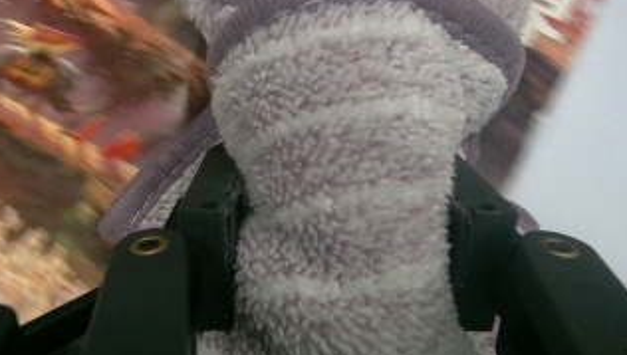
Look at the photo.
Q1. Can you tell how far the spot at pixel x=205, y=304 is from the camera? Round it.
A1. The depth is 0.07 m.

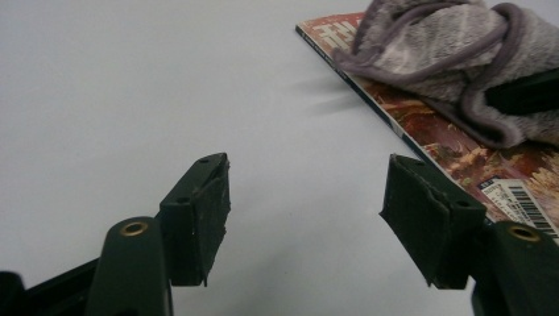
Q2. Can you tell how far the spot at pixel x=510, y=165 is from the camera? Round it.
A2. The depth is 0.18 m.

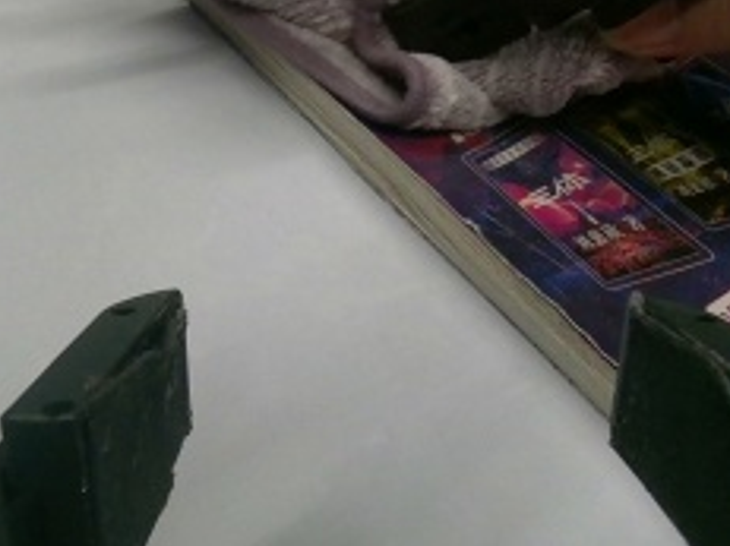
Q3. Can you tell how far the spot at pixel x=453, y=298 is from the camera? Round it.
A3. The depth is 0.18 m.

